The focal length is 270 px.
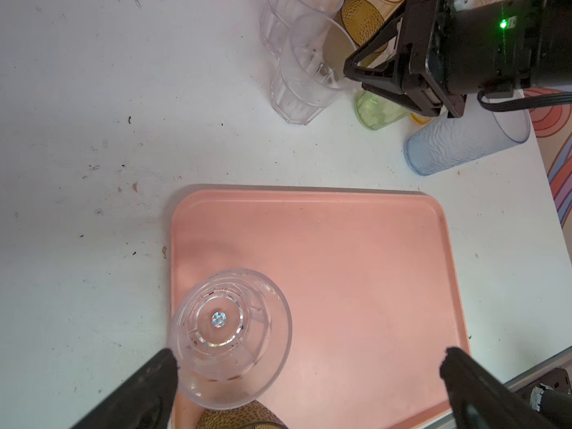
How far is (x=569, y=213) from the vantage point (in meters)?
0.58

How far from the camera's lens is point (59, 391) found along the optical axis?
0.23 metres

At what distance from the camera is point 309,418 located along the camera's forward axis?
0.29m

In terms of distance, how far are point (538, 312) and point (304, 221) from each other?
486 millimetres

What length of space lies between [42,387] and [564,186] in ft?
3.06

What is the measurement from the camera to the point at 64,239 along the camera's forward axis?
0.25 metres

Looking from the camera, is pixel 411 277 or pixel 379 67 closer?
pixel 379 67

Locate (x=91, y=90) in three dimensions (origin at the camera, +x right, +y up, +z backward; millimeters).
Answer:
(-184, 111, -278)

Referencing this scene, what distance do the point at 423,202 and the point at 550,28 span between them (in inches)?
10.79

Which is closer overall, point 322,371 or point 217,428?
point 217,428

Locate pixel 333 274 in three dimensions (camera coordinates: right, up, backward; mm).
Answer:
(58, -67, -328)

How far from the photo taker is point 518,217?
1.638ft

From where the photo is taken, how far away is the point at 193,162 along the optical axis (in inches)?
11.75

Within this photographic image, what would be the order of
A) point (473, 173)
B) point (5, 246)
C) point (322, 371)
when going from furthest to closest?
point (473, 173), point (322, 371), point (5, 246)

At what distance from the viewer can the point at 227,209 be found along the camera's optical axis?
29.8 cm

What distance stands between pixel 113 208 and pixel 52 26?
173mm

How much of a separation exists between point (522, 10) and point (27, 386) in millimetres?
426

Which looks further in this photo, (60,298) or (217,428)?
(60,298)

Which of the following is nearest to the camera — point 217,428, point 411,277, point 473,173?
point 217,428

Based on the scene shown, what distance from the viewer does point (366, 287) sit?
0.34m

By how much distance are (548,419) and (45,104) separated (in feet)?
2.34

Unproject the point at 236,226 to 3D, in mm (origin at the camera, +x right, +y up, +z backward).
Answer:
(-51, -11, -298)

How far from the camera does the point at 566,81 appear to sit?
6.38 inches
